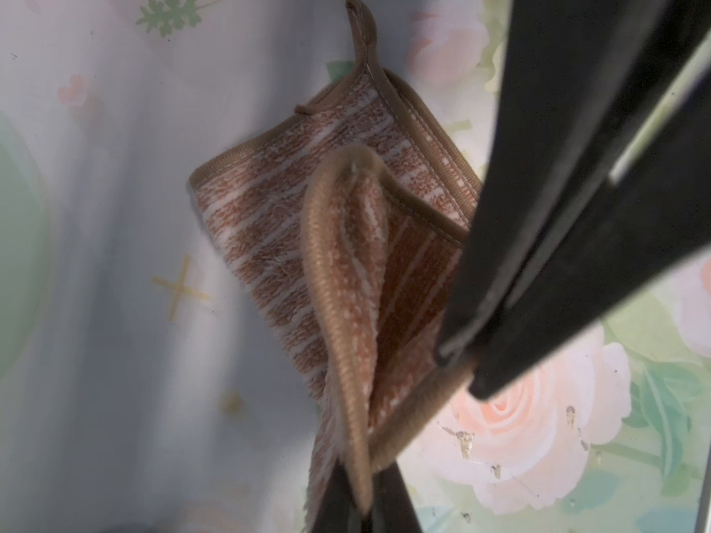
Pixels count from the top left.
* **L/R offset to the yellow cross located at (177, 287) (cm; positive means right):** -10
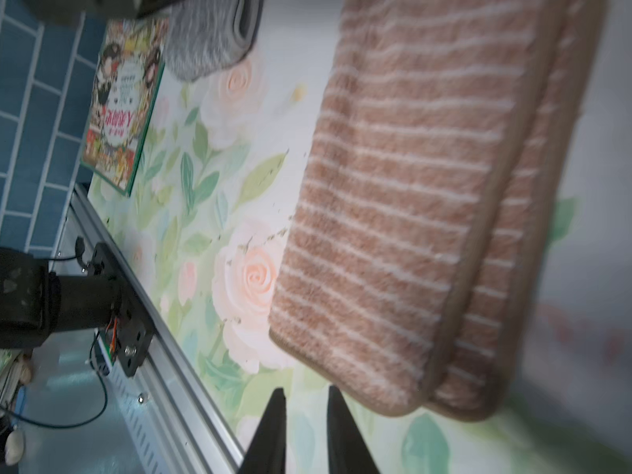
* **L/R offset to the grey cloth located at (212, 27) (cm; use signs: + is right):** -8
